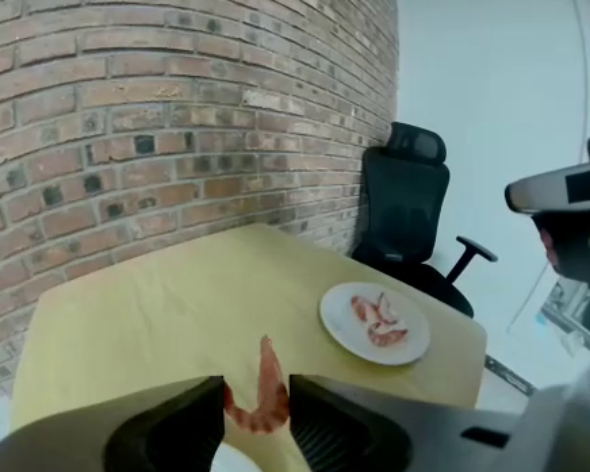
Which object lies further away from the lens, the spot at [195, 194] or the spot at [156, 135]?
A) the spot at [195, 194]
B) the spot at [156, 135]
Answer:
A) the spot at [195, 194]
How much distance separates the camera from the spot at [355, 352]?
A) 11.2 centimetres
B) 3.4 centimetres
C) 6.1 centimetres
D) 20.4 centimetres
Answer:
D) 20.4 centimetres
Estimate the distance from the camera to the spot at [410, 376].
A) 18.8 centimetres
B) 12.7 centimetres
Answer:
A) 18.8 centimetres
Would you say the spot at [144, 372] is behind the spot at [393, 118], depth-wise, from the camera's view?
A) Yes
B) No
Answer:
B) No
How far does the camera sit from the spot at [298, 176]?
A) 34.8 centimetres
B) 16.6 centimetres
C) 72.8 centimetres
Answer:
C) 72.8 centimetres
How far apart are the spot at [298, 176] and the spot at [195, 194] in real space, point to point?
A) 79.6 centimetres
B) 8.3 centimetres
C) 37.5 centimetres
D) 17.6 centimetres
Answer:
C) 37.5 centimetres
